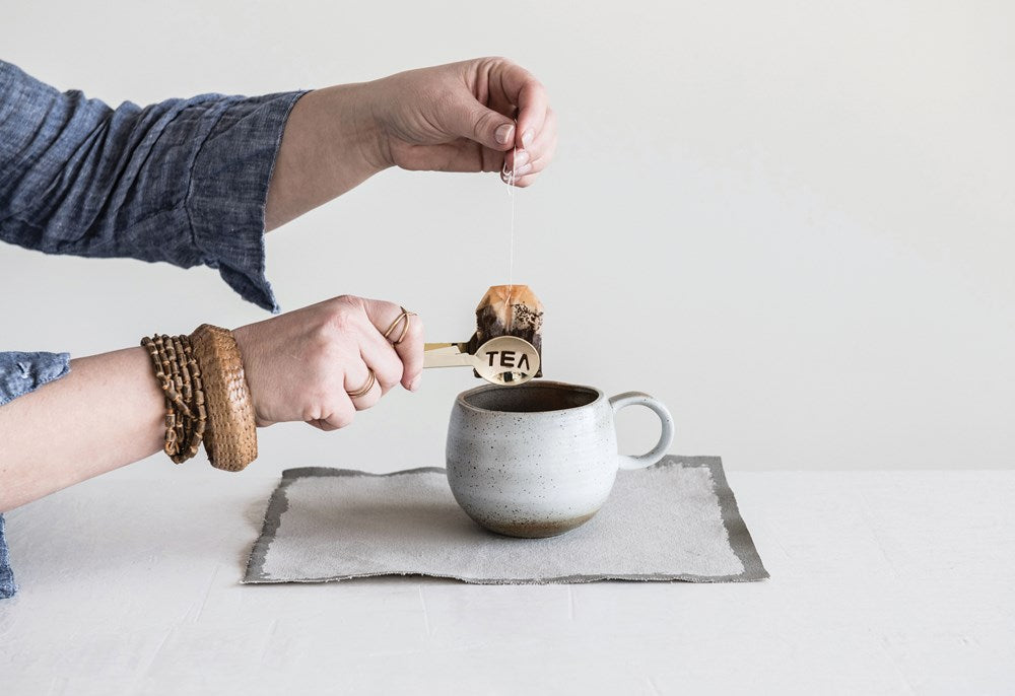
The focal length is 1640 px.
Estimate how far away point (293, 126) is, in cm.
107.2
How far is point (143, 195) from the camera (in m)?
1.084
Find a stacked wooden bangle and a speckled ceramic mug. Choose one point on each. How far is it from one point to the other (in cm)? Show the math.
Stacked wooden bangle: at (205, 397), depth: about 88.7 cm
Speckled ceramic mug: at (539, 454), depth: about 94.2 cm
Offset across the image: about 18.5 cm
Depth offset = 94.2 - 88.7 = 5.5 cm
Distance = sqrt(offset across the image^2 + depth offset^2) = sqrt(18.5^2 + 5.5^2) = 19.3 cm
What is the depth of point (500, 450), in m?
0.945
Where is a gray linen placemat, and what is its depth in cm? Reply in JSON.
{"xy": [455, 546], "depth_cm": 96.3}
